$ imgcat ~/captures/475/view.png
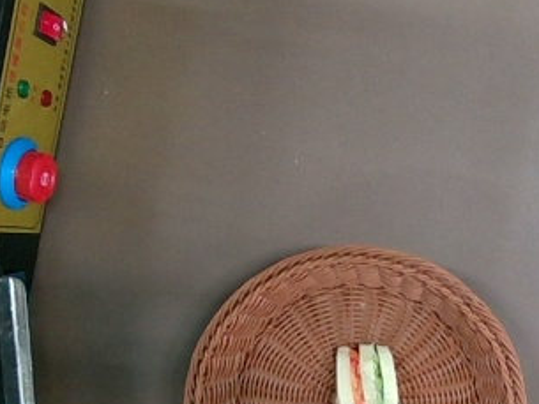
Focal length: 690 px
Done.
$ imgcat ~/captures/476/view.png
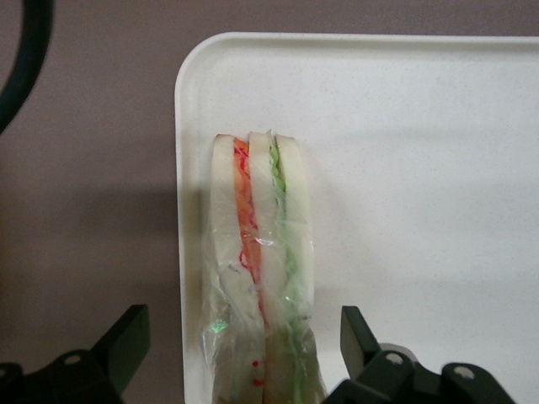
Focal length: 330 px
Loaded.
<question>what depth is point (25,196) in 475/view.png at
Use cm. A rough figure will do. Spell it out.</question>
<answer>Fifty-nine centimetres.</answer>
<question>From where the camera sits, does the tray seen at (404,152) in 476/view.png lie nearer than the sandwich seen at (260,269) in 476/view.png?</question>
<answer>No.</answer>
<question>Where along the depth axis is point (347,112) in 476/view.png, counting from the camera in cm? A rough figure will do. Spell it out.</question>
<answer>Nineteen centimetres.</answer>
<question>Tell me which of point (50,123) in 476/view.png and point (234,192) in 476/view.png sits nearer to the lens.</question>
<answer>Point (234,192) in 476/view.png.</answer>
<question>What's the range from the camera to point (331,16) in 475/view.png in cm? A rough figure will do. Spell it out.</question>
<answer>Sixty-three centimetres.</answer>
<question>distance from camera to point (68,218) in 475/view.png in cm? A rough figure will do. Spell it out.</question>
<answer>Sixty-seven centimetres.</answer>
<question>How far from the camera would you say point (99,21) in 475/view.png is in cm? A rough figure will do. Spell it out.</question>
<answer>Sixty-seven centimetres.</answer>
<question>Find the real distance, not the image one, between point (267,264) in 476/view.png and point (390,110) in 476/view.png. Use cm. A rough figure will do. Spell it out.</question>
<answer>Twelve centimetres.</answer>
